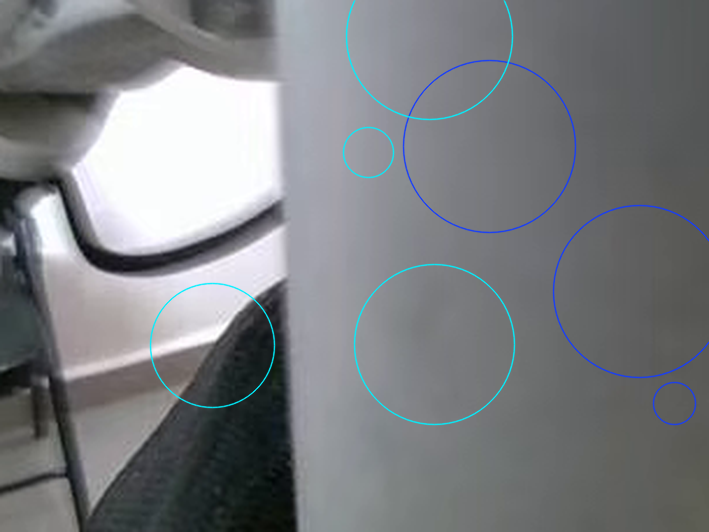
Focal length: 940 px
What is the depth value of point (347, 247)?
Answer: roughly 5.2 cm
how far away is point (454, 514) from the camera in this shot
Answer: roughly 5.6 cm
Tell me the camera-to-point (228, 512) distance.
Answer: roughly 6.5 cm
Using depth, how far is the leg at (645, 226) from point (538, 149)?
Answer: roughly 0.6 cm
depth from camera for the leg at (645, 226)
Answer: roughly 4.4 cm
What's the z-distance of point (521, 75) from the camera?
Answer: roughly 4.2 cm
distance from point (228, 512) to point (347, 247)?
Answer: roughly 2.3 cm
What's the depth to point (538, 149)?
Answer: roughly 4.4 cm
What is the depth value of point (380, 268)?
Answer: roughly 5.1 cm
